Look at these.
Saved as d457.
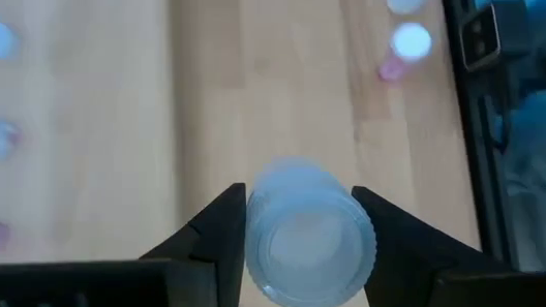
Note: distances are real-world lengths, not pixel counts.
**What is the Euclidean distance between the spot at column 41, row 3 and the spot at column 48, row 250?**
About 0.206 m.

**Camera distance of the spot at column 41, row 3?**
About 0.281 m.

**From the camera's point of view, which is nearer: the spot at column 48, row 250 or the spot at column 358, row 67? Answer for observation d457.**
The spot at column 48, row 250.

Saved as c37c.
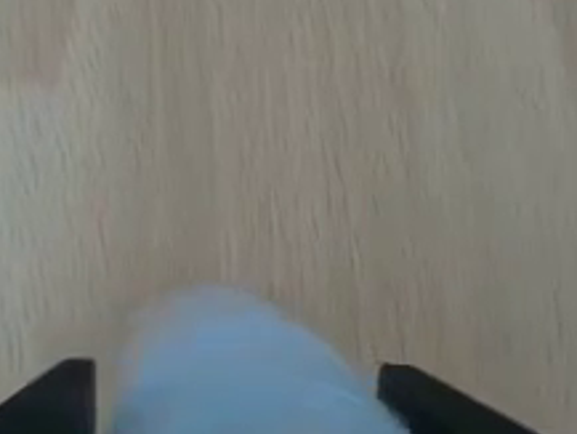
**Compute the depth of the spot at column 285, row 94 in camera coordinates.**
About 0.146 m.

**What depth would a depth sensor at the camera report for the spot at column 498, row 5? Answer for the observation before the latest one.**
About 0.246 m.

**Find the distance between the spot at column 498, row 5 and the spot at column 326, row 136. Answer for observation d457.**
About 0.165 m.

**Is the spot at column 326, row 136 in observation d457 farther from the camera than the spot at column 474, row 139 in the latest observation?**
Yes.

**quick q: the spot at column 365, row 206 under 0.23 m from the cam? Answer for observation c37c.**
Yes.

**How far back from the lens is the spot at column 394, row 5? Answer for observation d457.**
About 0.300 m.

